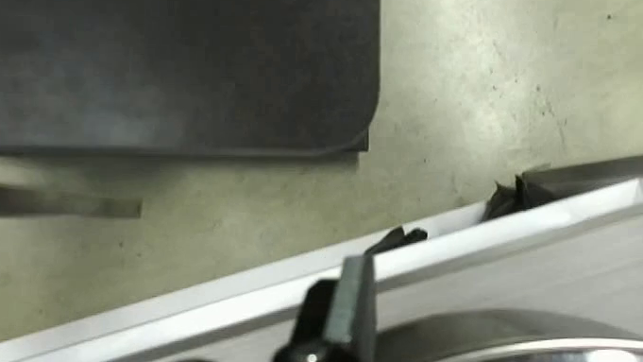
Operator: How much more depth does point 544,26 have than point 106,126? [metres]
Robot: 1.1 metres.
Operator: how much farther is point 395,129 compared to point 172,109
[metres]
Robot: 1.1 metres.
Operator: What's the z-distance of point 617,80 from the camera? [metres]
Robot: 1.3 metres.
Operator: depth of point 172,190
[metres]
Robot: 1.3 metres.
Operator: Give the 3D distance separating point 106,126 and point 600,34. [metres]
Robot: 1.3 metres.
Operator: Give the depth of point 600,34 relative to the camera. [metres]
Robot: 1.3 metres.
